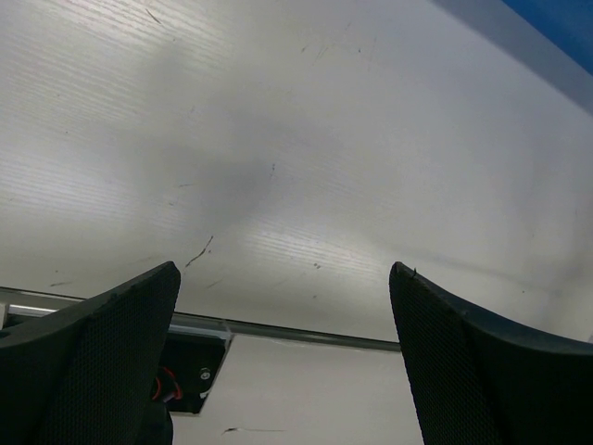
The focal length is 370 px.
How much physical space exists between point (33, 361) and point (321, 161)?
11.73 inches

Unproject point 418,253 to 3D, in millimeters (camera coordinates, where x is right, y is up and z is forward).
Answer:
(144, -33, 429)

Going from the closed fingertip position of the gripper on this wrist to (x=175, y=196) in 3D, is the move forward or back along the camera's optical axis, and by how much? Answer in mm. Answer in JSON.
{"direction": "forward", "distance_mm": 166}

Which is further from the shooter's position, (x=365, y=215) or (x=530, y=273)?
(x=530, y=273)

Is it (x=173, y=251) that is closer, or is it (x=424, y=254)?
(x=173, y=251)

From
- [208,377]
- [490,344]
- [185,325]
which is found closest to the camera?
[490,344]

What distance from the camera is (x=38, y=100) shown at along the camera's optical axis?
0.842ft

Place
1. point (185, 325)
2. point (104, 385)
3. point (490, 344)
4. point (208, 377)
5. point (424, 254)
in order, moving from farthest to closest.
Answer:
1. point (424, 254)
2. point (208, 377)
3. point (185, 325)
4. point (104, 385)
5. point (490, 344)

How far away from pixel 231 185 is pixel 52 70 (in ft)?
0.503

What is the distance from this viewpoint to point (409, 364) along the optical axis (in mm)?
122

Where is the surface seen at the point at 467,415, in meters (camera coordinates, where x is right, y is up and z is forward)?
(0.038, -0.042, 0.080)

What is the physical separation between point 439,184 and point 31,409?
39.6 centimetres

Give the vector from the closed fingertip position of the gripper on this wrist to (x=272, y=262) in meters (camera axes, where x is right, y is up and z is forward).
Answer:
(-0.018, -0.021, 0.224)

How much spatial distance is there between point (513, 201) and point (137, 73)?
430mm

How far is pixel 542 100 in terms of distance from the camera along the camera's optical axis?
392 millimetres

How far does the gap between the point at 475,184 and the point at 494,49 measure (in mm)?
139

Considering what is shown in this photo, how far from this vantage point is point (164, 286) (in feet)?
0.433

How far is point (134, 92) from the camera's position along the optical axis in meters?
0.273

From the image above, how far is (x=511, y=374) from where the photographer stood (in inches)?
2.48

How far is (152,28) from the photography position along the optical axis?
25.9 centimetres

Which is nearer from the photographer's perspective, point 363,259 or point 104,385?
point 104,385

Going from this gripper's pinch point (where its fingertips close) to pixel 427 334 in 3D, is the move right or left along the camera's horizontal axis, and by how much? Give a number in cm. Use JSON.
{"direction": "right", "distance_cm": 4.3}

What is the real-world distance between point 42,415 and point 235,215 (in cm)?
27.4

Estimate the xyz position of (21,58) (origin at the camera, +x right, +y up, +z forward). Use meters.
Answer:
(-0.187, 0.113, 0.245)

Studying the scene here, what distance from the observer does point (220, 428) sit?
1.464 feet

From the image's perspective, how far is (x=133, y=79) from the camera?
0.269 meters

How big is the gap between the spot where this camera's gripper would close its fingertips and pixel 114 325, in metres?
0.069
